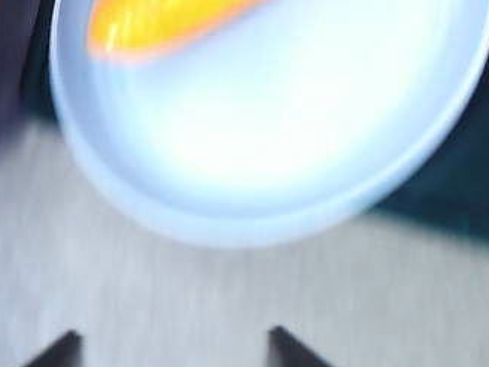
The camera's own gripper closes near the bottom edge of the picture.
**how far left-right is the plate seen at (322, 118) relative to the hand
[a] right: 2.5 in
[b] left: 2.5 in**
a

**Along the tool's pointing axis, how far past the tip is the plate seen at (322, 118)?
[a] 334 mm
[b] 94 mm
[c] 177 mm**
c

